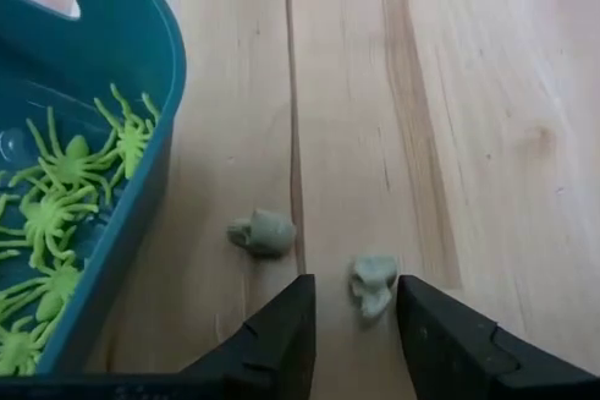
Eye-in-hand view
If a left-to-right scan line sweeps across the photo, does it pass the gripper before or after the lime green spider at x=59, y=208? after
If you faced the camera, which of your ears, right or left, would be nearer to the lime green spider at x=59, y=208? right
